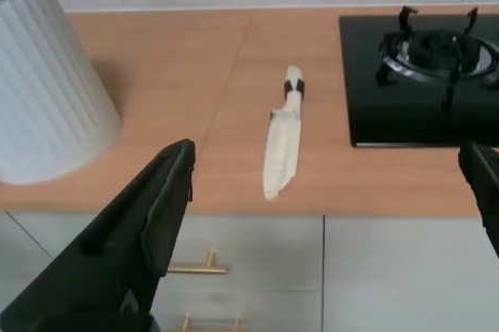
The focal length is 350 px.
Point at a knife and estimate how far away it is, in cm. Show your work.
Position in the image: (285, 117)
Edge pixels: (269, 131), (298, 134)
Size in the image = √((298 - 269)² + (134 - 131)²) = 29 px
Real size ≈ 4.2 cm
Depth = focal length × real size / size in the image = 350 × 4.2 / 29 = 50.7 cm
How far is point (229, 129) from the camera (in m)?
0.502
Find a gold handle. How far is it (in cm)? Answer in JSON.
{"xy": [211, 268], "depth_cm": 51.9}
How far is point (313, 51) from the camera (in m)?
0.656
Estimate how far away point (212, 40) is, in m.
0.695
